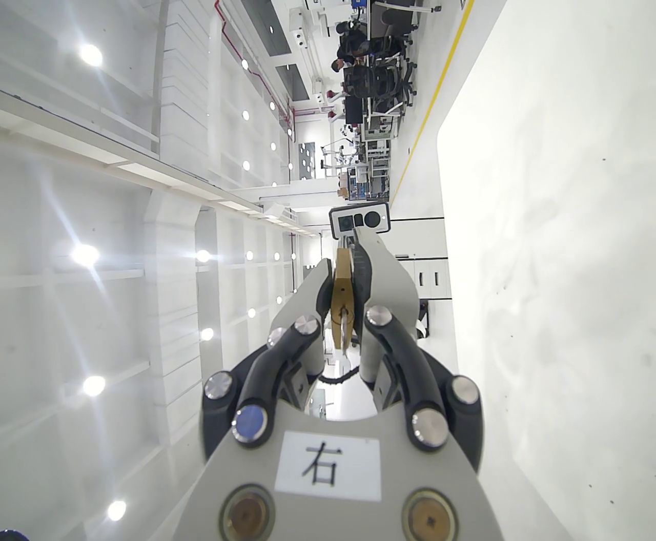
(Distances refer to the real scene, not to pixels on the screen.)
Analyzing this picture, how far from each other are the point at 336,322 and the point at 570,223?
0.24 metres

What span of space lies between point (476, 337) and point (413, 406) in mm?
454

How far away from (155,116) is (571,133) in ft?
13.75

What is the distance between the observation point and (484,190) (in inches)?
14.40

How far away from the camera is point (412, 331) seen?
0.09 metres

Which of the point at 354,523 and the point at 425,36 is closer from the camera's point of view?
the point at 354,523

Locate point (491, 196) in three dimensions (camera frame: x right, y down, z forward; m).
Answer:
(0.231, -0.087, 0.347)

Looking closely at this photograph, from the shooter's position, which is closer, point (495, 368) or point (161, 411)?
point (495, 368)

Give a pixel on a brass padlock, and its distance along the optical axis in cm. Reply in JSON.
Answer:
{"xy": [339, 299], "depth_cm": 11.3}

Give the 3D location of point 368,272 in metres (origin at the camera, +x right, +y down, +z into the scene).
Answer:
(0.017, 0.006, 0.106)

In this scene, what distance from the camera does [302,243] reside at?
270.71 inches

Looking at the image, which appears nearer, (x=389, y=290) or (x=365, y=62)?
(x=389, y=290)

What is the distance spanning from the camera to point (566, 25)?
0.588 feet

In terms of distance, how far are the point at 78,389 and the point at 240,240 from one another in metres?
3.26

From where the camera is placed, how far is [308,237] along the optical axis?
22.639 ft

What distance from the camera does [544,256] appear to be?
0.810 feet

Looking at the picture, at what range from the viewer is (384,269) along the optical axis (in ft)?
0.35

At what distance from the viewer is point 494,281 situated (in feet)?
1.17
